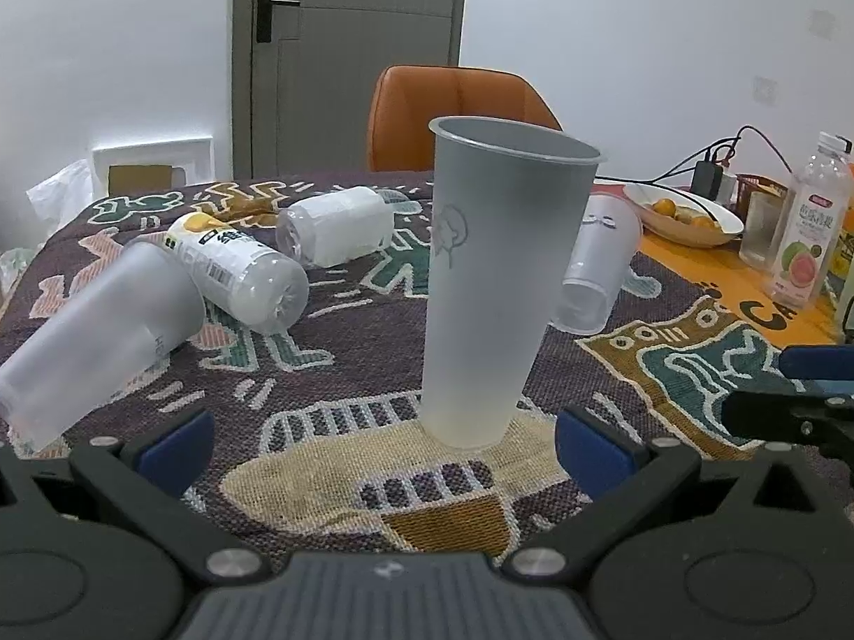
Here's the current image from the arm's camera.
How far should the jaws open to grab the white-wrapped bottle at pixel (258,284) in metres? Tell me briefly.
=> Close to 0.057 meters.
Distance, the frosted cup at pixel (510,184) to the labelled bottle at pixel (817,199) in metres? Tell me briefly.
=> Around 0.514 meters, point to point.
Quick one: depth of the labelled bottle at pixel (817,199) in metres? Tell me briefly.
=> That's 0.446 meters.
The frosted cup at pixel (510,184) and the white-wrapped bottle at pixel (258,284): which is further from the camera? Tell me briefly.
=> The white-wrapped bottle is more distant.
